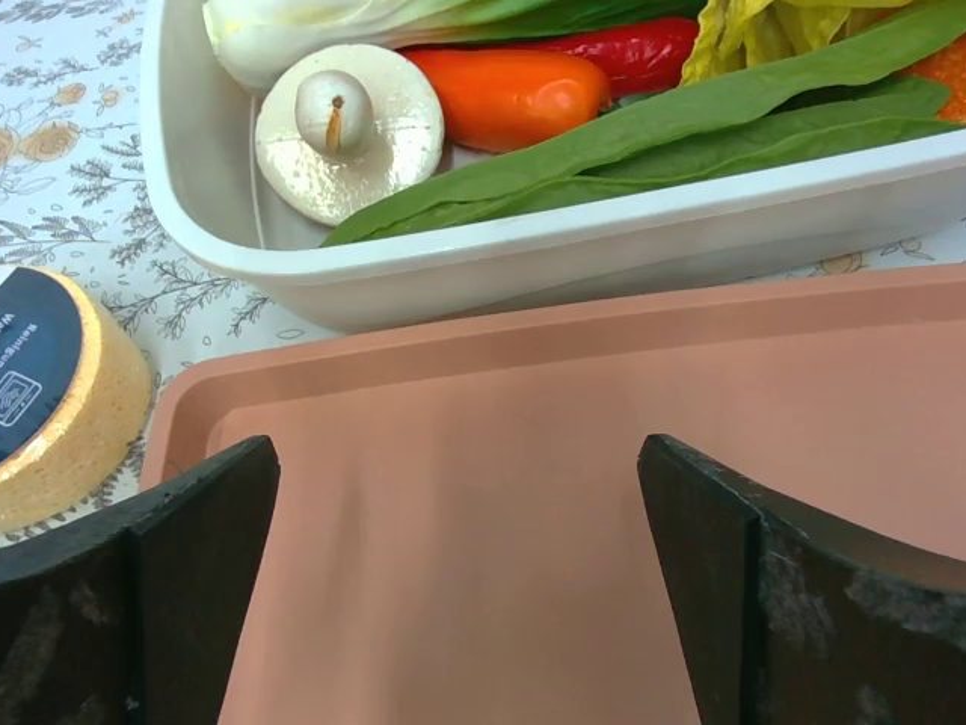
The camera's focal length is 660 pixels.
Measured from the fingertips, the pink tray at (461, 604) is 7.5cm away.
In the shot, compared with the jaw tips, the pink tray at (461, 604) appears lower.
